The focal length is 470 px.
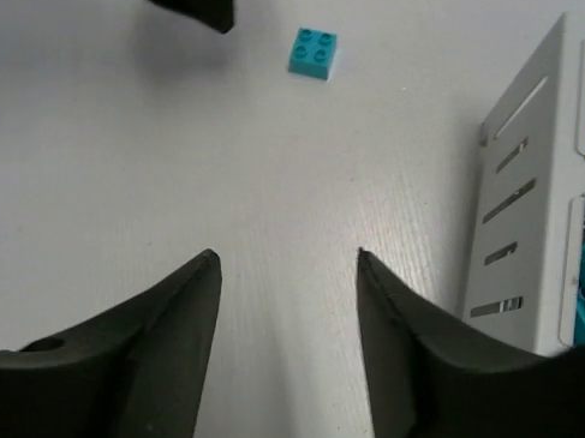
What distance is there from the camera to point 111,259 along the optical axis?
1.160ft

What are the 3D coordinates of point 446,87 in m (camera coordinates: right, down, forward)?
(0.125, -0.108, 0.377)

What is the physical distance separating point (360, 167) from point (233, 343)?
6.34 inches

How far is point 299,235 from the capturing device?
13.79 inches

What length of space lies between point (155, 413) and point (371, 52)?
1.187 ft

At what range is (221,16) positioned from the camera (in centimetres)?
30.8

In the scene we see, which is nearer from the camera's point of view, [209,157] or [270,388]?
[270,388]

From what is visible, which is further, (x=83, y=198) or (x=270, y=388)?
(x=83, y=198)

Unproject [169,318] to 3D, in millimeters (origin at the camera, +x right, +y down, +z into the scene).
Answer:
(-24, 20, 95)

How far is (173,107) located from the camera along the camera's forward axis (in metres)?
0.39

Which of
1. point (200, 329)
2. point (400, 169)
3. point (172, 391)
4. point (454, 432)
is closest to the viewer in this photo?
point (454, 432)

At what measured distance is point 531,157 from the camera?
247mm

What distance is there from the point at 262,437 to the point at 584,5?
1.426 ft

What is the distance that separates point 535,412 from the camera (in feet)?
0.13

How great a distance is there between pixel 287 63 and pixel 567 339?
293 millimetres

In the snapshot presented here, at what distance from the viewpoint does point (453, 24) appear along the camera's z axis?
1.288 feet

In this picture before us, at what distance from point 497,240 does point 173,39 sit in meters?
0.31

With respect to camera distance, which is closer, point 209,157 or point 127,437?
point 127,437

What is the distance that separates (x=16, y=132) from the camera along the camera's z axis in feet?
1.27

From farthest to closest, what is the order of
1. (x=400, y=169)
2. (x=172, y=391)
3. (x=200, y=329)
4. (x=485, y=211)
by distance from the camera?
(x=400, y=169), (x=485, y=211), (x=200, y=329), (x=172, y=391)

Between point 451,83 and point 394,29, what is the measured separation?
6.9 cm

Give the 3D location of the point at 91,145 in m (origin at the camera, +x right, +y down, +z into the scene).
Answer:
(-0.161, -0.059, 0.381)

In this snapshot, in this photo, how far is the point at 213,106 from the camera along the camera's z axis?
0.38 m
